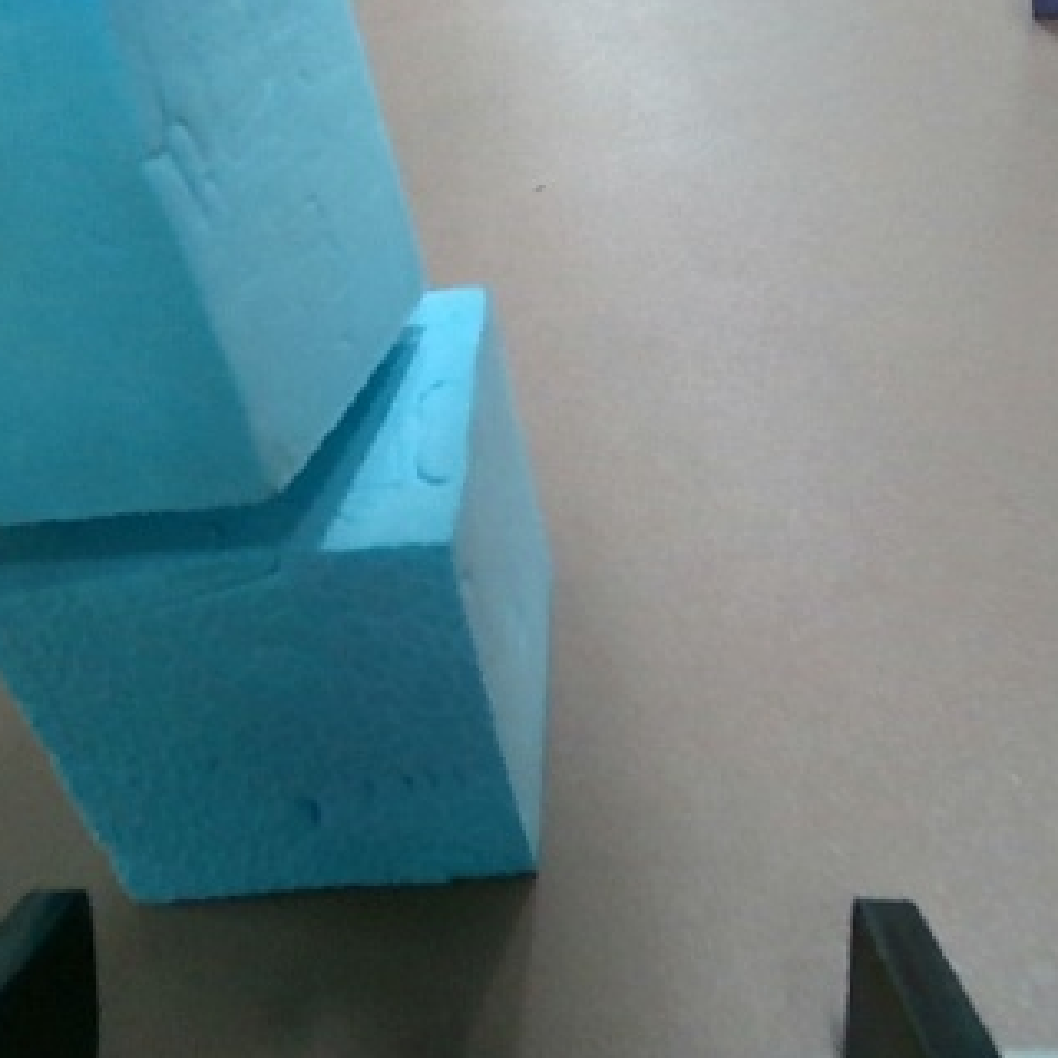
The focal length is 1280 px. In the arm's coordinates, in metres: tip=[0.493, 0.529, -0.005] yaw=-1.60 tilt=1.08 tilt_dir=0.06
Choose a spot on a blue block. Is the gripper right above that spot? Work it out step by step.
Blue block: pixel (180, 292)
Spot straight below the gripper: (494, 961)
Error right in the picture ≈ -0.012 m
Error up in the picture ≈ 0.014 m
Picture right, in the arm's axes = (cos(yaw), sin(yaw)) = (cos(-1.60), sin(-1.60)) = (-0.029, -1.000)
Picture up, in the arm's axes = (-sin(yaw), cos(yaw)) = (1.000, -0.029)
Move = error right × picture right + error up × picture up = -0.012 × (-0.029, -1.000) + 0.014 × (1.000, -0.029) = (0.014, 0.012) m
Goal = tip + move = (0.493, 0.529) + (0.014, 0.012) = (0.507, 0.541) m
Length of the move = √(0.014² + 0.012²) = 0.018 m
Lined up (within 0.02 m)? 0.018 < 0.02, so yes
